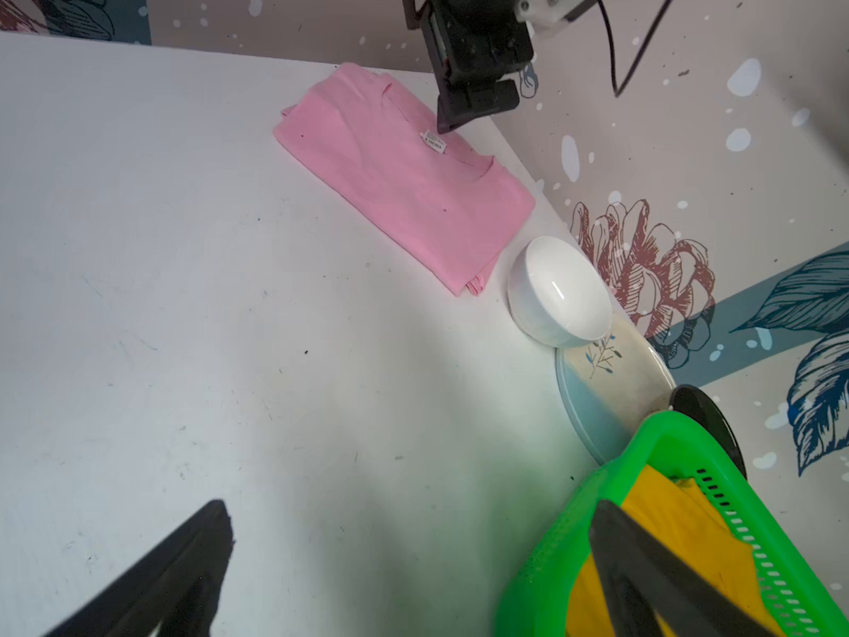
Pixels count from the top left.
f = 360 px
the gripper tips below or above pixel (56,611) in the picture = above
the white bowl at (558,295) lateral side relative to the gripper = right
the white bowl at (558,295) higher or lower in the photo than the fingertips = higher
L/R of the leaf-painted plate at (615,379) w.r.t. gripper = right
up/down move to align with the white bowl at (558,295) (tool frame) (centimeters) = down by 7.8
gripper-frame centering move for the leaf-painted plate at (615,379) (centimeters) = right by 24.7 / down by 16.8
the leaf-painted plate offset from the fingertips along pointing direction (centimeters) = 29.4
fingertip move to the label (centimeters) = right by 3.4 / up by 6.4 / forward by 43.8
